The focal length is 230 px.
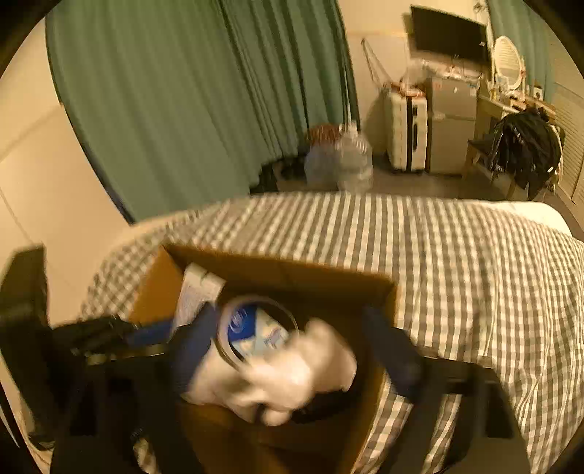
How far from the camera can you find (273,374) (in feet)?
0.517

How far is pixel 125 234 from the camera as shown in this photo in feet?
2.057

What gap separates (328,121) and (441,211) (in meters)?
1.874

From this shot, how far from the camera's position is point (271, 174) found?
1808 mm

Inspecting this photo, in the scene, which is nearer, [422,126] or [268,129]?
[422,126]

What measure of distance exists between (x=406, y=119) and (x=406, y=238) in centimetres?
136.0

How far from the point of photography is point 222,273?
0.663 feet

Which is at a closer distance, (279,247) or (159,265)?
(159,265)

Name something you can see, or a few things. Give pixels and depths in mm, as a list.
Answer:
- round tub (252, 332): 202 mm

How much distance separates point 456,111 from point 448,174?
520 mm

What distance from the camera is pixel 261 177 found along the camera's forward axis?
1810 mm

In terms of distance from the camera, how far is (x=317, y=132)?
1.773 m

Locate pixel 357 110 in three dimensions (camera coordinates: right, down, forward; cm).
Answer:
(55.6, -112.6, 158.2)

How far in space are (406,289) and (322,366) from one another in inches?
5.30

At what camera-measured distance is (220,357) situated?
7.18 inches

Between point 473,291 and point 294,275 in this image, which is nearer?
point 294,275

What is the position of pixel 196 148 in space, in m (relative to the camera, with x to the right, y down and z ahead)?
(-0.513, -0.531, 1.076)

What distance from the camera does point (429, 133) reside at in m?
1.250
